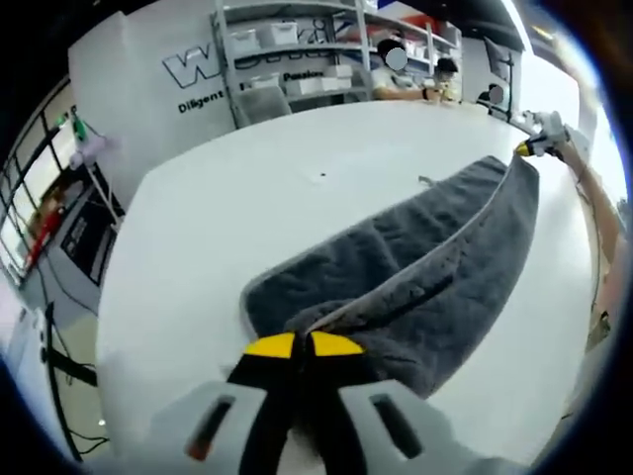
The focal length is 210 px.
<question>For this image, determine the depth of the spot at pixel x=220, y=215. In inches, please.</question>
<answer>about 12.6 in</answer>
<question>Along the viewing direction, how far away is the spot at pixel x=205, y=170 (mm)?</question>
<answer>about 478 mm</answer>
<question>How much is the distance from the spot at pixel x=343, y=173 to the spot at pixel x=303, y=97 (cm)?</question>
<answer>about 189.4 cm</answer>
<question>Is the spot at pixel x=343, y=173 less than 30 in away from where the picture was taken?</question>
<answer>yes</answer>
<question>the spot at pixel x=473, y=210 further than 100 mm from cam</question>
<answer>yes</answer>
